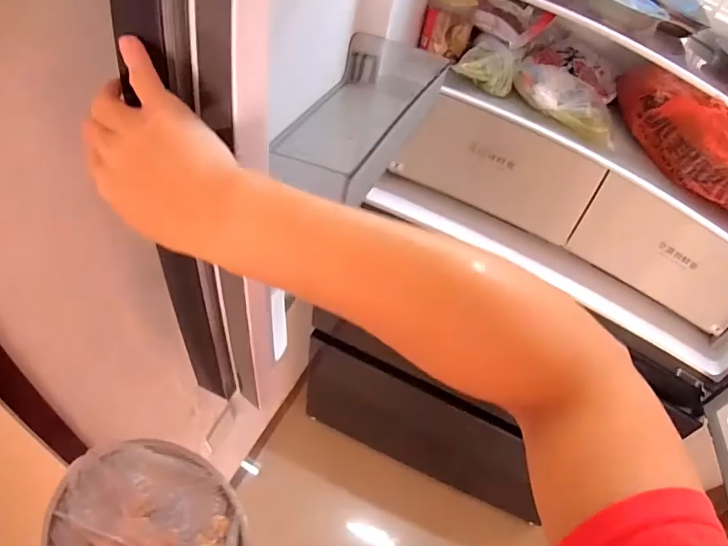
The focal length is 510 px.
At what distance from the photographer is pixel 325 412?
133.7 cm

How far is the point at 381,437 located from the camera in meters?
1.302

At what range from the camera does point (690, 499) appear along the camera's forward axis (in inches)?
6.68

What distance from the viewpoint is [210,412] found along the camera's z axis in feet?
3.044

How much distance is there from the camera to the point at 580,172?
712 mm

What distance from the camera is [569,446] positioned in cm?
20.7

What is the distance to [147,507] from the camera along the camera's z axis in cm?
37.5

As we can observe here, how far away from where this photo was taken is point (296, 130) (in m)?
0.512

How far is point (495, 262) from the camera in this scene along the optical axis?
0.794ft

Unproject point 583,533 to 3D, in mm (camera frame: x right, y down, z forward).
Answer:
(98, 111, 185)
